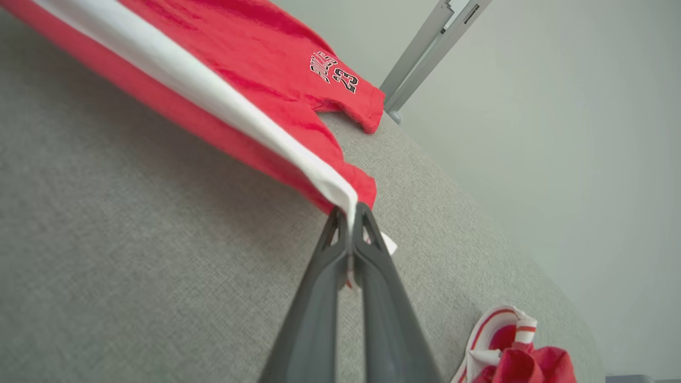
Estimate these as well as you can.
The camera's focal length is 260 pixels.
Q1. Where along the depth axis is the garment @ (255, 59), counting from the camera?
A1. 0.25 m

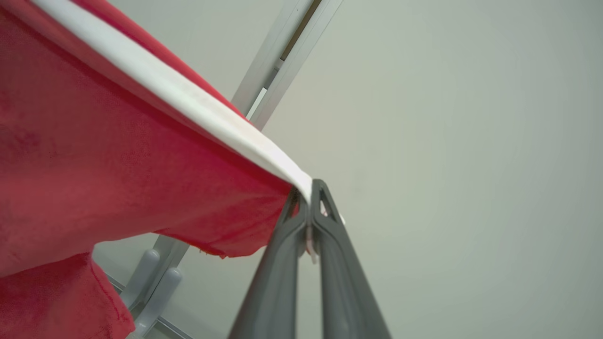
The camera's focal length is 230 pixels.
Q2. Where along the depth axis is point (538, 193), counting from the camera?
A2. 0.44 m

